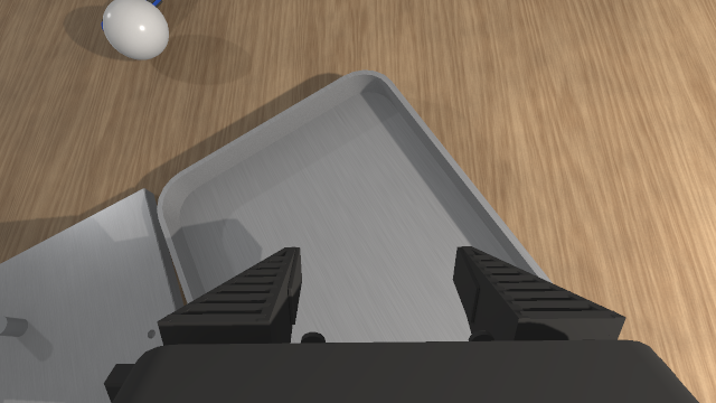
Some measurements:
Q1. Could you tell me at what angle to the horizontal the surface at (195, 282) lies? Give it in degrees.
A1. 89

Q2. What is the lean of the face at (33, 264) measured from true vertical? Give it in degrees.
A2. 90

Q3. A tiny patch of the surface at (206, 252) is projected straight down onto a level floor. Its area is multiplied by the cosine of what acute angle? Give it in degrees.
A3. 0

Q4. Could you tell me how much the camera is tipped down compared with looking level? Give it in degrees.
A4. 65

